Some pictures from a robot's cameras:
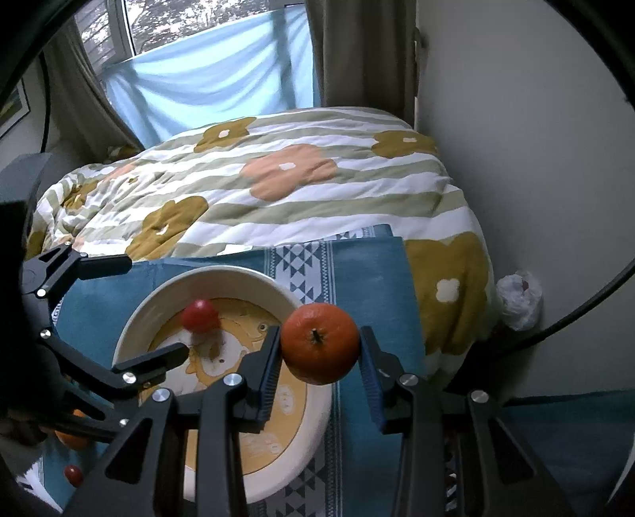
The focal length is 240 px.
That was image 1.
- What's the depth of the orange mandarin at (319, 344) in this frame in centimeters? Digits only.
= 9.7
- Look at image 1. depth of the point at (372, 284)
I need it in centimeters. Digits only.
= 21.7
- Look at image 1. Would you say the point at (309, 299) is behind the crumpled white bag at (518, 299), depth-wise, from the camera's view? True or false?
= false
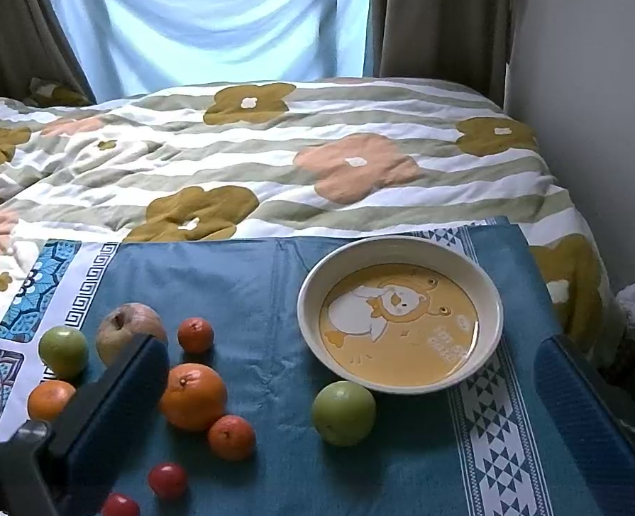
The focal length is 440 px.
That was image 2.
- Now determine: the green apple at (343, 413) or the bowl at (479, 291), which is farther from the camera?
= bowl
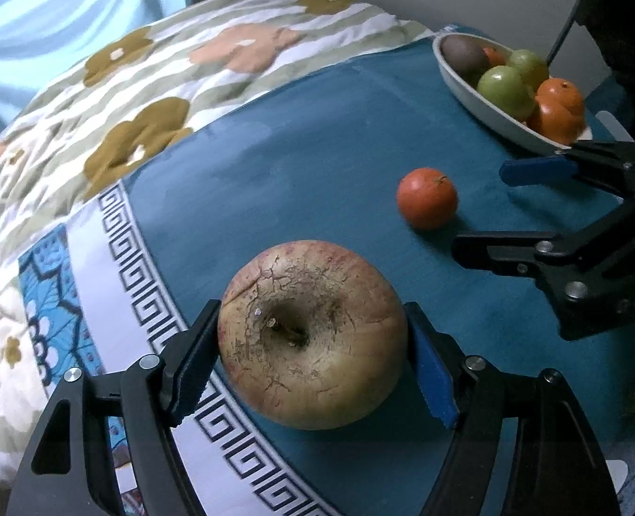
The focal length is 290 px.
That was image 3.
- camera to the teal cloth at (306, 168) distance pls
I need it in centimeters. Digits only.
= 18.5
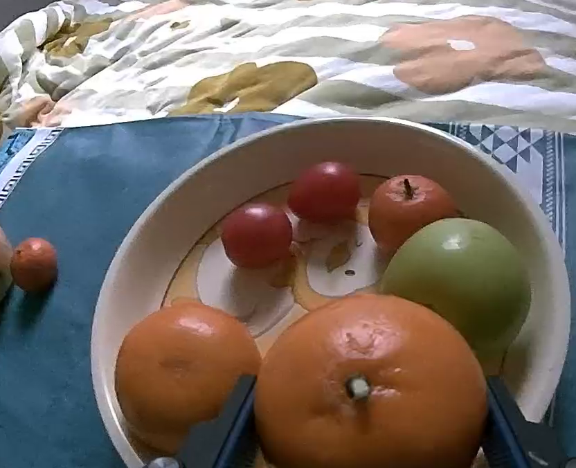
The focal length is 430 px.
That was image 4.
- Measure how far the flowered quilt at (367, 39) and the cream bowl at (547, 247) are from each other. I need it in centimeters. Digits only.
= 67.0
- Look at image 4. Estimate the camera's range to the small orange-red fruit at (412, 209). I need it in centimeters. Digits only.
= 17.1
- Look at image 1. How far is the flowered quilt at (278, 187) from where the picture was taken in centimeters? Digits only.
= 62.7
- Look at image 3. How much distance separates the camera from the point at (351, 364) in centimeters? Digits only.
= 8.2
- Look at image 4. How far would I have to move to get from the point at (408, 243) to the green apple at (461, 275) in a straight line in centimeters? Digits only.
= 2.8
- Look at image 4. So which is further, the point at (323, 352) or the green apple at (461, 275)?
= green apple at (461, 275)
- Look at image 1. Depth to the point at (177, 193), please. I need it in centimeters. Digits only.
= 67.4
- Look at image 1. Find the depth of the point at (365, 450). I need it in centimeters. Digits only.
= 14.1
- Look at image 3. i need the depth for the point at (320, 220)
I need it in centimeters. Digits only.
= 17.0
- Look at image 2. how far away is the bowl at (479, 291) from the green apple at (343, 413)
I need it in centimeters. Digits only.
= 20.6
